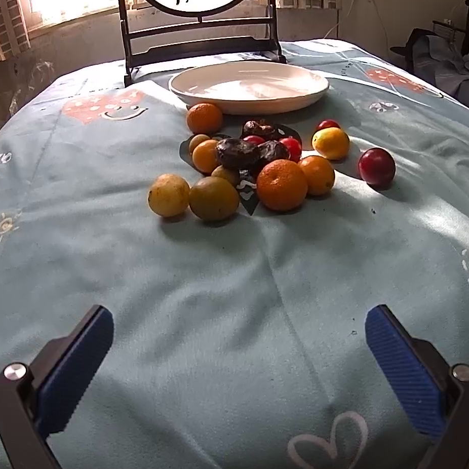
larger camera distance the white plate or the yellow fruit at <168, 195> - The white plate.
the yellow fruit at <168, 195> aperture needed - 3.5 cm.
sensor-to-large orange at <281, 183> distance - 25.4 cm.
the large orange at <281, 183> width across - 4.4 cm.
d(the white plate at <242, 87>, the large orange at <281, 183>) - 32.7 cm.
